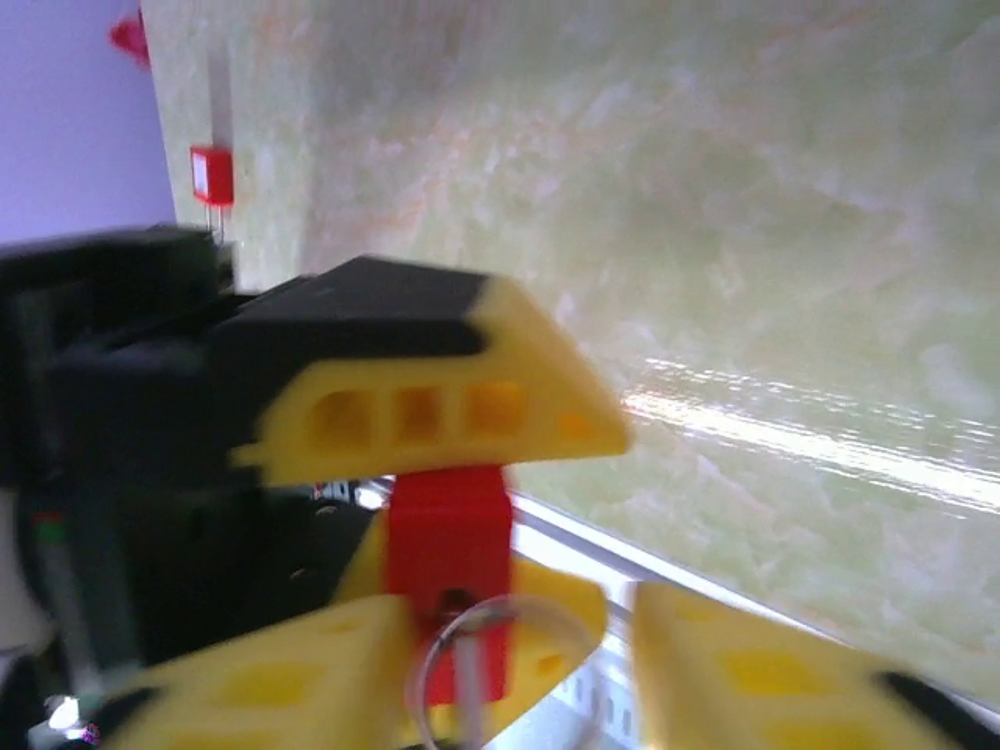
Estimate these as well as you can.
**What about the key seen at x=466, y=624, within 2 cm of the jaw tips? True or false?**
true

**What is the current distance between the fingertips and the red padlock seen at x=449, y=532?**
0.017 m

